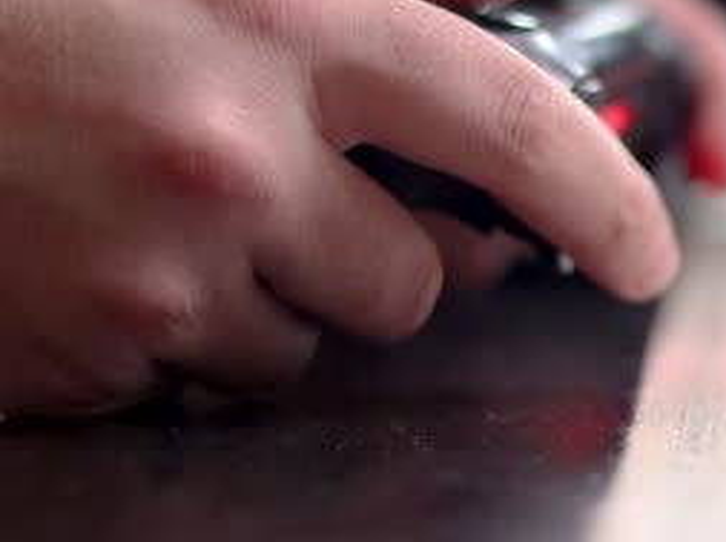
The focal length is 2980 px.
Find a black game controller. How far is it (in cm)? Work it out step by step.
Position in the image: (592, 73)
Endpoints: (400, 199), (667, 32)
Size in the image = √((667 − 400)² + (199 − 32)²) = 315 px
Actual size ≈ 8.0 cm
Distance = focal length × actual size / size in the image = 2980 × 8.0 / 315 = 75.7 cm
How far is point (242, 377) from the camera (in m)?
0.663
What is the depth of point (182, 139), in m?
0.618
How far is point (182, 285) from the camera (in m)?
0.629
